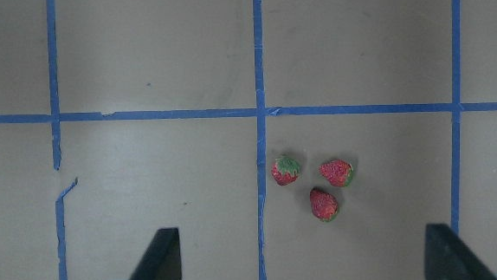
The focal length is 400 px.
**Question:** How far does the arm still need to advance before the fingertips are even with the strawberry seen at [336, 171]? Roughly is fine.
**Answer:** about 0.30m

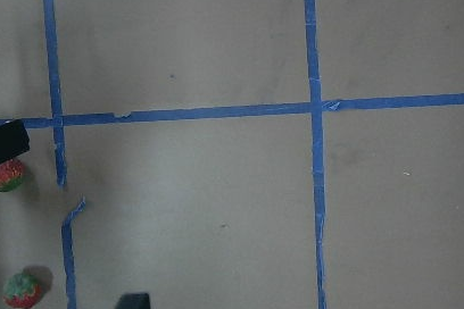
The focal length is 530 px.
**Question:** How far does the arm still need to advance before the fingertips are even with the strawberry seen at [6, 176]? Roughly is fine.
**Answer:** about 0.32m

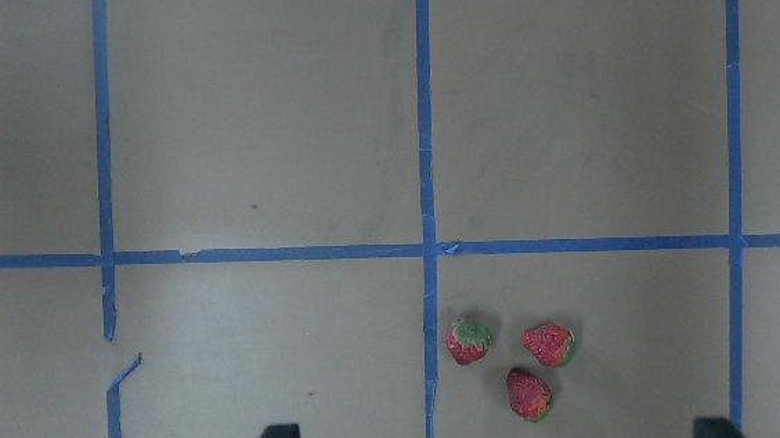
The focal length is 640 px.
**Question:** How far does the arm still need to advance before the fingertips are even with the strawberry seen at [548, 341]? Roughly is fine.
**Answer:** about 0.30m

